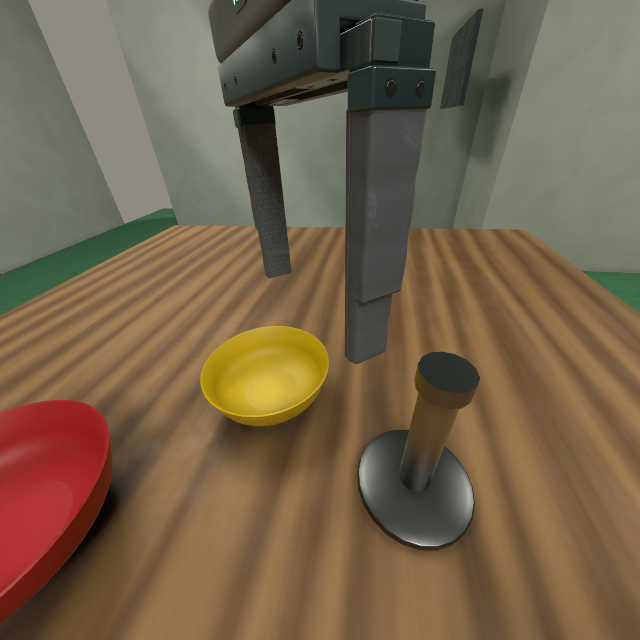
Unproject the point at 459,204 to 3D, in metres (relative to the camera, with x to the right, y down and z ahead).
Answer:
(1.428, -1.182, 2.855)

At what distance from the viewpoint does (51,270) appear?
274.6cm

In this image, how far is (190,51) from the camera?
265.6 cm

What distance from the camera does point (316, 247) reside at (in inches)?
26.40

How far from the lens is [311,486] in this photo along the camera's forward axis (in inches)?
8.99

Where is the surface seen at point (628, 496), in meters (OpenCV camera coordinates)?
(0.237, 0.135, 0.214)

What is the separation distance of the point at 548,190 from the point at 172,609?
9.193ft

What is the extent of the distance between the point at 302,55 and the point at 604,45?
105.19 inches

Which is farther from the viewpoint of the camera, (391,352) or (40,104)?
(40,104)

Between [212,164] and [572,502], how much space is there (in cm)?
383.3

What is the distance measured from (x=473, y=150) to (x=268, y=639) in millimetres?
3285

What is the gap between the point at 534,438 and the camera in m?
0.26

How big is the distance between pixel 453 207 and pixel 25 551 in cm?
359.5

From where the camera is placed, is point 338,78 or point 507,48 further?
point 507,48

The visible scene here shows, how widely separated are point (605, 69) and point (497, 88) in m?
0.65

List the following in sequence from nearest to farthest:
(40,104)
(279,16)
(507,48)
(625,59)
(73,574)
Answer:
(279,16)
(73,574)
(625,59)
(507,48)
(40,104)

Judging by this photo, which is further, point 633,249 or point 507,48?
point 633,249

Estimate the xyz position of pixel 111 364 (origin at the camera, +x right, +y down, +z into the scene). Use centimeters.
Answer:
(-26.7, 5.7, 35.8)

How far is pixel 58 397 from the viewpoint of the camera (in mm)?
316

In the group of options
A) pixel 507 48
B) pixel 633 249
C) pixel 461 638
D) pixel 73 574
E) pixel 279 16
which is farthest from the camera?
pixel 633 249

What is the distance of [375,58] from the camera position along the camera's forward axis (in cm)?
8.4

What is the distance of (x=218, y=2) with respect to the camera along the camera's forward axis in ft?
0.47

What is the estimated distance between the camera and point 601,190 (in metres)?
1.99
